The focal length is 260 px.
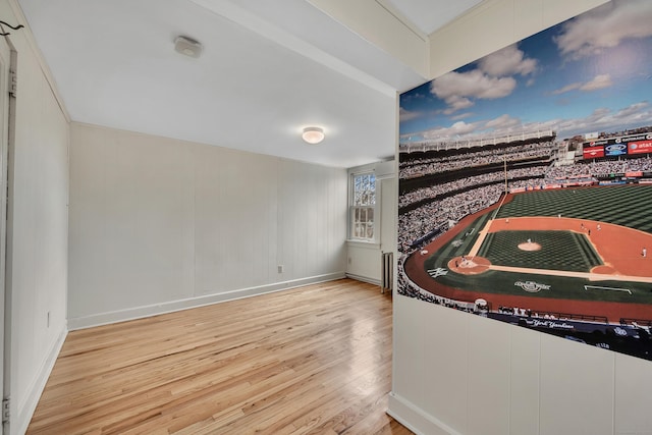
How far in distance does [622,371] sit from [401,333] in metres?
0.99

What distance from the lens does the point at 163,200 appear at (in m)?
3.55

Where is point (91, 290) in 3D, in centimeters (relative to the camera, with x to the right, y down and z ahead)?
(-277, 87, 309)

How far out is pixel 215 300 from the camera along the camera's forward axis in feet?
13.0

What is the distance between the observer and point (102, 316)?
313cm

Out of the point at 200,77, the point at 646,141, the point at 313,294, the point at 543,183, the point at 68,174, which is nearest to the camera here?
the point at 646,141

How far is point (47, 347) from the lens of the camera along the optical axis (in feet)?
7.19

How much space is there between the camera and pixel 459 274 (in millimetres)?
1445

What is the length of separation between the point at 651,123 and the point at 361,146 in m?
3.21

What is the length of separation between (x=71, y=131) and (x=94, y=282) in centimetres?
177

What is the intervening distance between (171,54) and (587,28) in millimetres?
2260

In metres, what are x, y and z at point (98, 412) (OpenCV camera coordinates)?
(-1.55, 1.32, 1.78)

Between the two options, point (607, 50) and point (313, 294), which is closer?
point (607, 50)

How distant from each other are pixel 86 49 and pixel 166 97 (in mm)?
687

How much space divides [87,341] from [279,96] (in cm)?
319

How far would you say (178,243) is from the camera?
3674mm

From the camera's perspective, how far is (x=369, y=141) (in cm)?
372

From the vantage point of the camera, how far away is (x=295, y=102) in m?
2.48

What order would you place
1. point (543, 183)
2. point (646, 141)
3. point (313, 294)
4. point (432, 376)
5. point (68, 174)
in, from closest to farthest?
point (646, 141) < point (543, 183) < point (432, 376) < point (68, 174) < point (313, 294)

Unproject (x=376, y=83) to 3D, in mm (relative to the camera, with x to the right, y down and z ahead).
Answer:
(418, -1115, 2168)

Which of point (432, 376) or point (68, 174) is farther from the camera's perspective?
point (68, 174)

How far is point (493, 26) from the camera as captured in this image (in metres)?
1.35

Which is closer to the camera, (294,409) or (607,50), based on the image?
(607,50)
